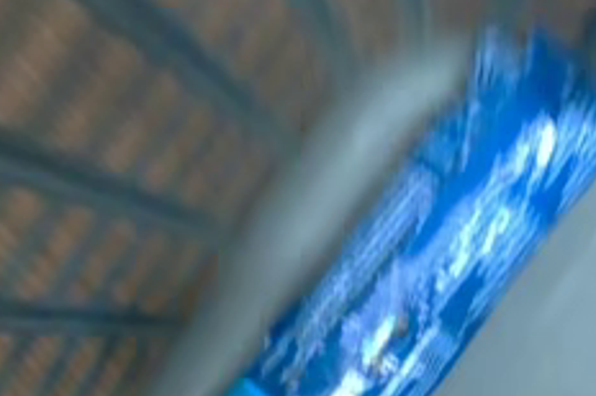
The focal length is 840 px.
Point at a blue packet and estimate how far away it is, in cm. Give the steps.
Location: (407, 294)
Endpoints: (347, 244), (472, 339)
Apparent size = √((472 - 347)² + (339 - 244)²) = 157 px
True size ≈ 5.6 cm
Distance from the camera = focal length · true size / apparent size = 840 · 5.6 / 157 = 30.0 cm
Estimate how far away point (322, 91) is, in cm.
28.3
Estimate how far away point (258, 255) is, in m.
0.308
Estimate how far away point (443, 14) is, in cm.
28.5
